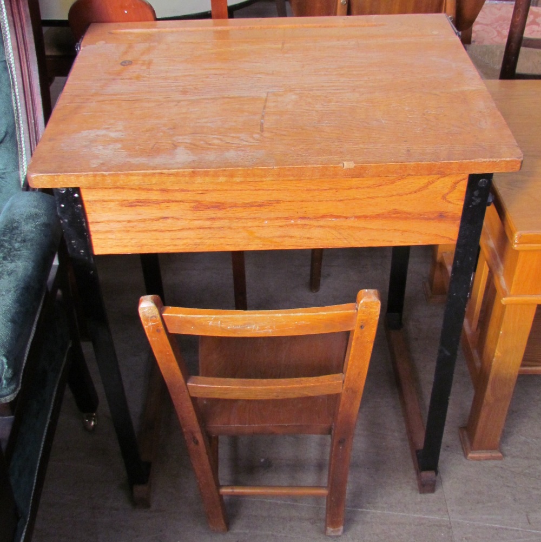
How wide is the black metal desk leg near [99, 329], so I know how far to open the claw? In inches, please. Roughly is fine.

approximately 1 in

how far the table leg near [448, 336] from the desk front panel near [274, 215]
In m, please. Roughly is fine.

approximately 0.34 m

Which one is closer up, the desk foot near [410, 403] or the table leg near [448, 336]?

the table leg

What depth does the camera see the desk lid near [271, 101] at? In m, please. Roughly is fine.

approximately 1.33 m

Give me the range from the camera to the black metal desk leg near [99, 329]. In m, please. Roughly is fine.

approximately 1.39 m

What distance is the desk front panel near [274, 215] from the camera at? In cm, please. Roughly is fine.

approximately 127 cm

